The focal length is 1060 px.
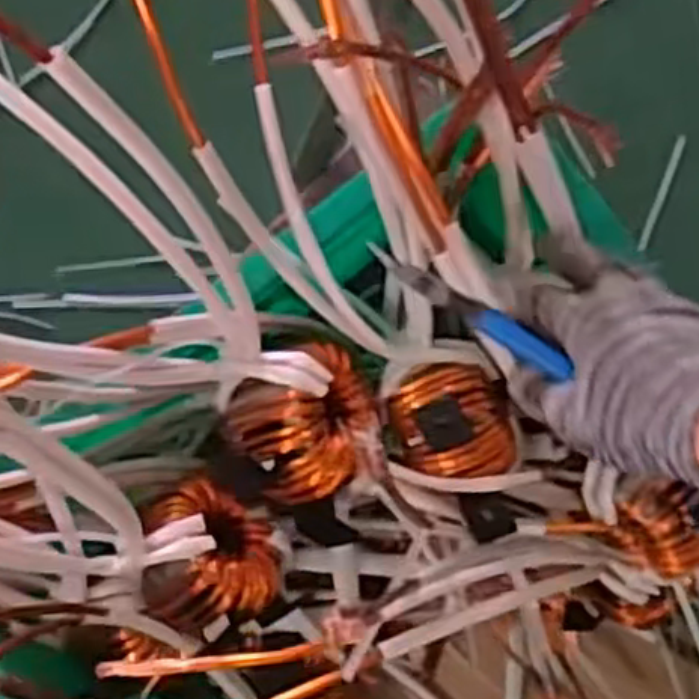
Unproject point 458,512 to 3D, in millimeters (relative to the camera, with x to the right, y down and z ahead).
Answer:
(62, 94, 601)

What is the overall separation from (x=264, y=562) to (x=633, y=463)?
25.9 centimetres

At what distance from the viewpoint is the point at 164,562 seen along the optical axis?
591 millimetres

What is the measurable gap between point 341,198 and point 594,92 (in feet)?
1.567

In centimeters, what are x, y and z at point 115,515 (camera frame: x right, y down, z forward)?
(-12.3, 8.7, 55.3)

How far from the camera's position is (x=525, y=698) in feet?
2.505

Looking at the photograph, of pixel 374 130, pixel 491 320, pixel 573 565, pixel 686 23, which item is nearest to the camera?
pixel 491 320

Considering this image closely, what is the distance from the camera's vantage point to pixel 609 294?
462 mm

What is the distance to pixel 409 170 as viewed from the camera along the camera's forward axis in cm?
52.9

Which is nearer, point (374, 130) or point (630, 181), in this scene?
point (374, 130)

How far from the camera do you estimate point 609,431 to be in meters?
0.424

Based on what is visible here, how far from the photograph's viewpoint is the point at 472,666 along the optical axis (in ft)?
2.561

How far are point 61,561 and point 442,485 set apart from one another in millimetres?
214

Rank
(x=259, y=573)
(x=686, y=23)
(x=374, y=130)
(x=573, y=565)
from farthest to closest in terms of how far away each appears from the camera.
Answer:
(x=686, y=23)
(x=573, y=565)
(x=259, y=573)
(x=374, y=130)

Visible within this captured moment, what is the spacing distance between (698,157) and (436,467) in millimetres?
492

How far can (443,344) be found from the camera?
59.8 cm

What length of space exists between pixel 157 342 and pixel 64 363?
5.6 centimetres

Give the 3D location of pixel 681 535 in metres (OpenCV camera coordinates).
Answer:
(0.188, 0.106, 0.595)

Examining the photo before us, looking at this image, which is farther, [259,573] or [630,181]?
[630,181]

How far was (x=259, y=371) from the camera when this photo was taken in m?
0.558

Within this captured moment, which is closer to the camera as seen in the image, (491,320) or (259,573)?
(491,320)

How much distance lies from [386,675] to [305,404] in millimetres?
299

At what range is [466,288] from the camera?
54.2 centimetres
